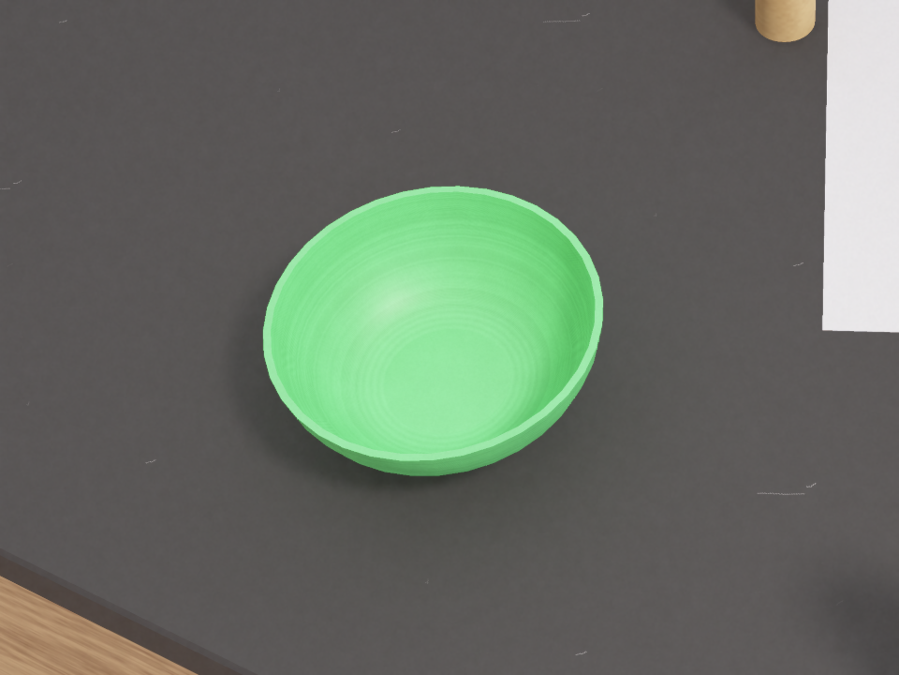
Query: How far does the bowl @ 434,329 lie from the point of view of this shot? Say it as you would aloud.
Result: twenty-nine inches
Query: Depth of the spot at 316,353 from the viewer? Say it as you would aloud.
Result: twenty-eight inches
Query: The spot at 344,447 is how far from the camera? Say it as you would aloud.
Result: twenty-six inches
